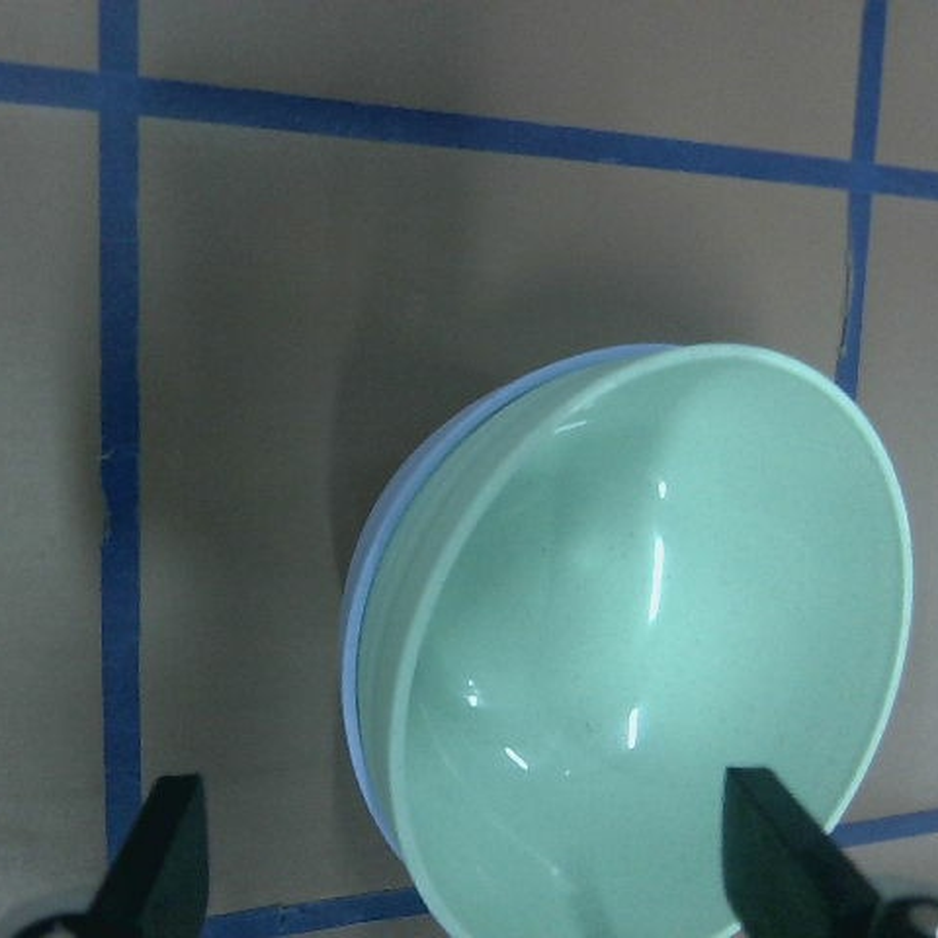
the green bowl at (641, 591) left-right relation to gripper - Right
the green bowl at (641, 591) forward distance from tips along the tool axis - 12 centimeters
